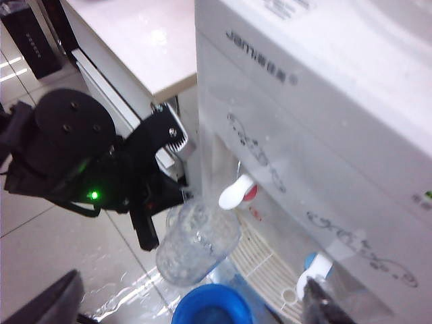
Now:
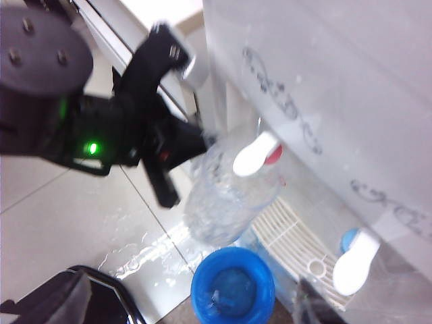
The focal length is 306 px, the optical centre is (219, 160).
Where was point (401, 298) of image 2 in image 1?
[355, 313]
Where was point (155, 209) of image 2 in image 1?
[135, 248]
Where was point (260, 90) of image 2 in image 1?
[240, 143]
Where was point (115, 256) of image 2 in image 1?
[93, 296]
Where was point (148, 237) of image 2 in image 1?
[127, 277]
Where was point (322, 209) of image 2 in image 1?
[292, 241]
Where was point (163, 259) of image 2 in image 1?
[142, 299]
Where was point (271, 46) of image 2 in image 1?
[248, 114]
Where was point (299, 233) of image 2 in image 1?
[274, 264]
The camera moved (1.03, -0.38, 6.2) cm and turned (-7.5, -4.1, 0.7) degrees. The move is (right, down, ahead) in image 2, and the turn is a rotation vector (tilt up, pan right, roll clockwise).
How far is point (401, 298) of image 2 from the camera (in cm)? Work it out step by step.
In image 1: (355, 313)
Lens distortion: small
Corrected for the turn = (355, 313) rotated by (7.5, 4.1, -0.7) degrees = (375, 268)
Disparity in y = 268 − 298 = -30 px
Pixels from centre = 268 − 160 = 108 px
Depth = (focal length × move down − pixels from centre × move ahead) / disparity = (306 × (-0.38) − 108 × 6.2) / (-30) = (-116.28 − 669.6) / (-30) = -785.88 / (-30) = 26.2 cm
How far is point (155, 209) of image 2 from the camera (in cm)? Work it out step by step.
In image 1: (135, 248)
Lens distortion: small
Corrected for the turn = (135, 248) rotated by (7.5, 4.1, -0.7) degrees = (161, 206)
Disparity in x = 161 − 155 = 6 px, too small to triangulate
Depth by eye ≈ 102.8 cm
